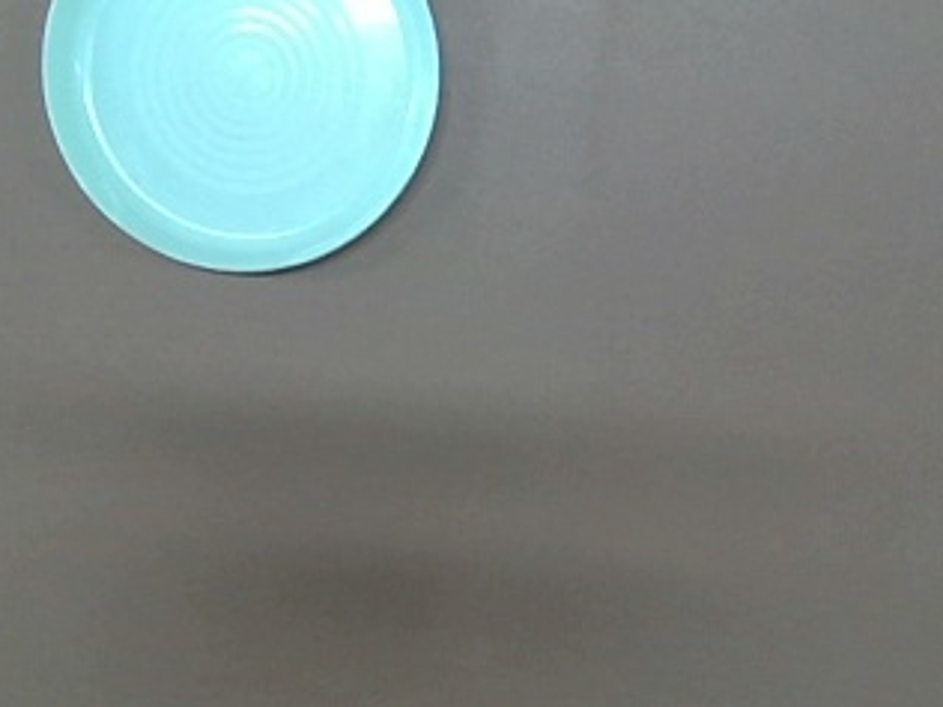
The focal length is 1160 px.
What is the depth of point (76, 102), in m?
0.55
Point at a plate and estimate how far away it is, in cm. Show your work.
Pixel: (243, 43)
Opposite edges: (43, 68), (437, 68)
Size in the image = 437 - 43 = 394 px
Real size ≈ 18.8 cm
Distance from the camera = focal length * real size / size in the image = 1160 * 18.8 / 394 = 55.4 cm
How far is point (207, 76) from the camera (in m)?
0.55
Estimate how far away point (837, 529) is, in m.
0.57
